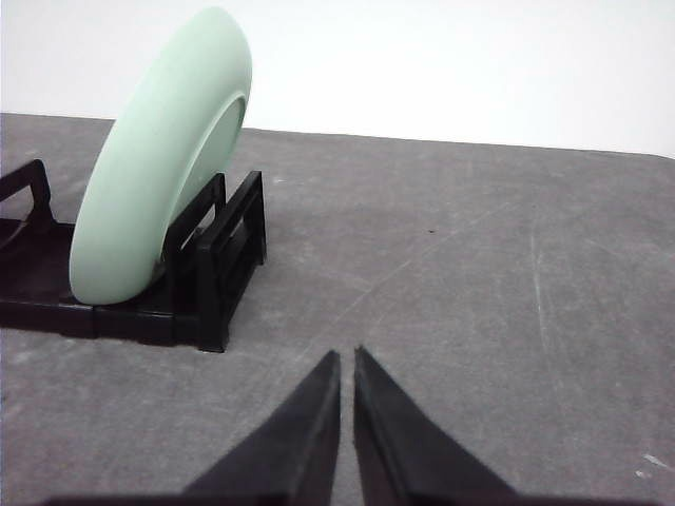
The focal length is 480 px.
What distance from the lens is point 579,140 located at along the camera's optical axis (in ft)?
2.230

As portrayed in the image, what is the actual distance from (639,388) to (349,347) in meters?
0.178

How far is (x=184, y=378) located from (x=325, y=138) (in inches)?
18.15

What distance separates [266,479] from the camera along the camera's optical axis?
7.0cm

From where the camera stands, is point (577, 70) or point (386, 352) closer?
point (386, 352)

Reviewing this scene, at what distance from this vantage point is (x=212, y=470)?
73 millimetres

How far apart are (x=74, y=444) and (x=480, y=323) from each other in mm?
256

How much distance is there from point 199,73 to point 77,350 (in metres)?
0.188

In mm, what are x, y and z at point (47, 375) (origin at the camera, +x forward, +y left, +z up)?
(278, 173, -72)

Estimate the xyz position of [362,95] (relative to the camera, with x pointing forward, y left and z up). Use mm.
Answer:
(671, -22, 220)

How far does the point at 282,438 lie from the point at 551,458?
21.5 centimetres

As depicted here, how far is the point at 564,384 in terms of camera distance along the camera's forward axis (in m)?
0.291

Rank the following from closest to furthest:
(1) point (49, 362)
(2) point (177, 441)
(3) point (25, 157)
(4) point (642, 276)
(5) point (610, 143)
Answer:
(2) point (177, 441), (1) point (49, 362), (4) point (642, 276), (3) point (25, 157), (5) point (610, 143)

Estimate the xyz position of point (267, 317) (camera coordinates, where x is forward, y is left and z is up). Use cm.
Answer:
(33.3, 5.5, -4.6)

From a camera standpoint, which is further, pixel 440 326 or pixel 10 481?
pixel 440 326

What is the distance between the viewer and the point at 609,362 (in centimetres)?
30.9

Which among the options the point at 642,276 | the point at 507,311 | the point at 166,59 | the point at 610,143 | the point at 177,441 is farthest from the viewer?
the point at 610,143

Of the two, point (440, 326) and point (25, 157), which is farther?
point (25, 157)

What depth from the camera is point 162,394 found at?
0.271m

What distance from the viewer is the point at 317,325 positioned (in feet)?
1.076

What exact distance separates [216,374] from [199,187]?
0.119 m

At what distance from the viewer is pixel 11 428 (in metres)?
0.246

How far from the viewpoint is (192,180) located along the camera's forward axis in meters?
0.275
